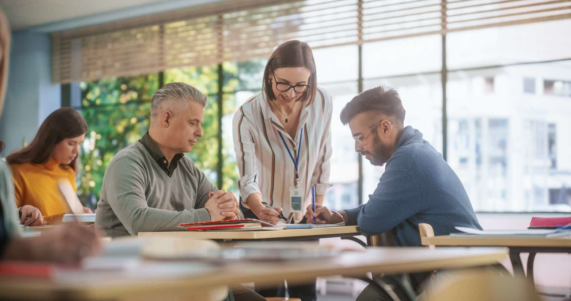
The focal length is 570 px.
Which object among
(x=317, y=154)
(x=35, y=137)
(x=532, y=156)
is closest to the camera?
(x=317, y=154)

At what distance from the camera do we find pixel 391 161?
89.6 inches

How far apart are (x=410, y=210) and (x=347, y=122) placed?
66cm

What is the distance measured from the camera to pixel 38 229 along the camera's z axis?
102 inches

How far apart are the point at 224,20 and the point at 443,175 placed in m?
4.78

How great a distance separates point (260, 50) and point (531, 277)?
4.56m

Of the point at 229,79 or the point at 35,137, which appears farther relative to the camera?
the point at 229,79

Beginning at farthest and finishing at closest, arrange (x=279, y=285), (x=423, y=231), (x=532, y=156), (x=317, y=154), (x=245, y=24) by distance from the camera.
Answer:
1. (x=245, y=24)
2. (x=532, y=156)
3. (x=317, y=154)
4. (x=279, y=285)
5. (x=423, y=231)

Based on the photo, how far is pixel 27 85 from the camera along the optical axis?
744cm

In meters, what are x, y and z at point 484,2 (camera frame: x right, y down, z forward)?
(1.78, -1.33, 5.15)

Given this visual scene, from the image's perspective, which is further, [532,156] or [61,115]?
[532,156]

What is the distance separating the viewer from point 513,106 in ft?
17.3

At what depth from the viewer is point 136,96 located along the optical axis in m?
7.08

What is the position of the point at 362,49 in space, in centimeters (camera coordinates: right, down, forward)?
(78, -103, 583)

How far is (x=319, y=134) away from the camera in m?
3.01

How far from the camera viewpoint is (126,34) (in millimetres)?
7152

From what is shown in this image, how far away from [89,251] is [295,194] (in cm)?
189

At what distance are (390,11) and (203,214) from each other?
3886 mm

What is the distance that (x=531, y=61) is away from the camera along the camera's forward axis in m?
5.13

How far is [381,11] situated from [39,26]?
452 cm

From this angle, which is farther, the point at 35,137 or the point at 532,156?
the point at 532,156

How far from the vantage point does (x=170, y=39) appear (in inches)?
269

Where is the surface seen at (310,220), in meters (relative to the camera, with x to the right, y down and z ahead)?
(0.12, 0.33, 2.71)
